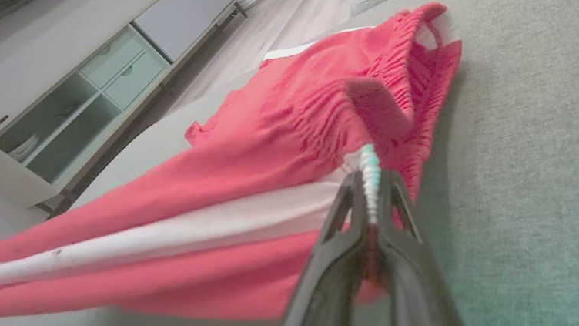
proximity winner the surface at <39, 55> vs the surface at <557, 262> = surface at <557, 262>
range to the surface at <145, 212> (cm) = 17.3
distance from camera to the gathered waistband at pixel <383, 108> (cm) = 13.3
